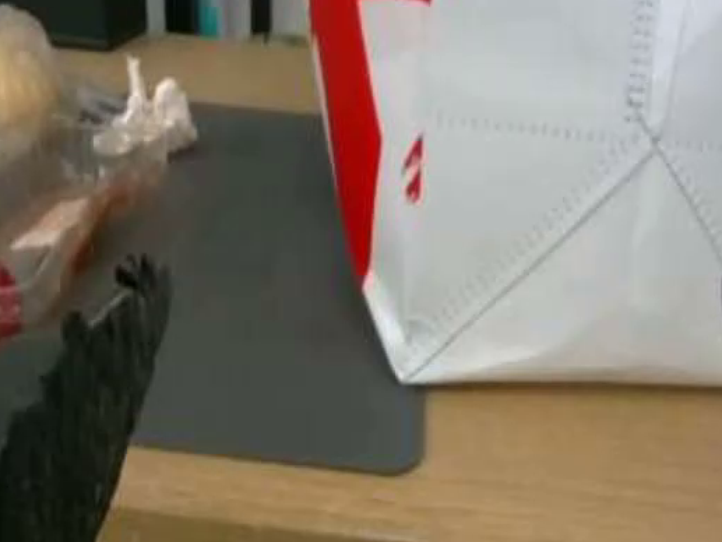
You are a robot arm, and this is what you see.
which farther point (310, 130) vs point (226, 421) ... point (310, 130)
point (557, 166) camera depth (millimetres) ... 289
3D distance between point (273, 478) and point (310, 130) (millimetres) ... 362
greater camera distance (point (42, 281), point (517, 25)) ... point (42, 281)
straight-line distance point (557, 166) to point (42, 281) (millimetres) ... 243
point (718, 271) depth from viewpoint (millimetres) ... 301
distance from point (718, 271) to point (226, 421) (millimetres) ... 226
